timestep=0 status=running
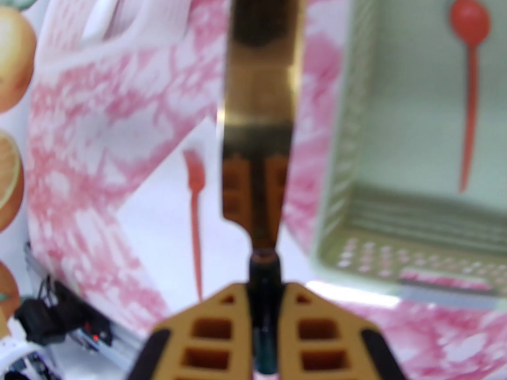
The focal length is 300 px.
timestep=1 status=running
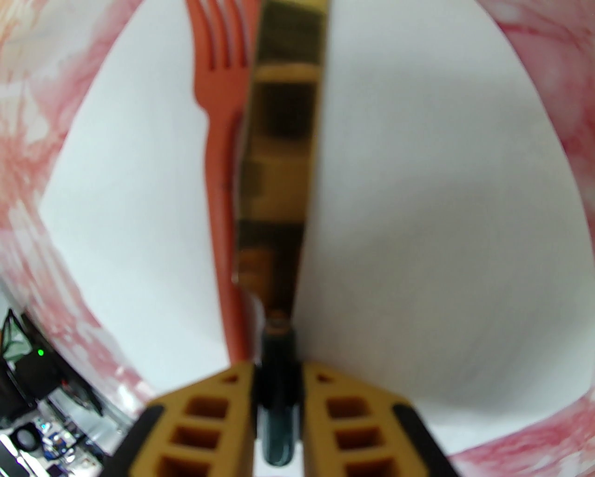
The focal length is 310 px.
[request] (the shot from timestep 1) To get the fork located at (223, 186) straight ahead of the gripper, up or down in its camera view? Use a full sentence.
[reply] To point right at the fork located at (223, 186), the image-frame shift for the gripper is up.
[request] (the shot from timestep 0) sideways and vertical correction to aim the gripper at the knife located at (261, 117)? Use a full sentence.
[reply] For a straight-on approach to the knife located at (261, 117), shift the end effector 4 millimeters to the left and 62 millimeters up.
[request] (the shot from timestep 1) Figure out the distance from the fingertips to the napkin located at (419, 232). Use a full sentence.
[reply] Measured at the fingertips, my distance to the napkin located at (419, 232) is 61 millimeters.
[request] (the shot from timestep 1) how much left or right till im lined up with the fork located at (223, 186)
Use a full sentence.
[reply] Centering the tool tip on the fork located at (223, 186) calls for a sideways translation of 16 millimeters to the left.
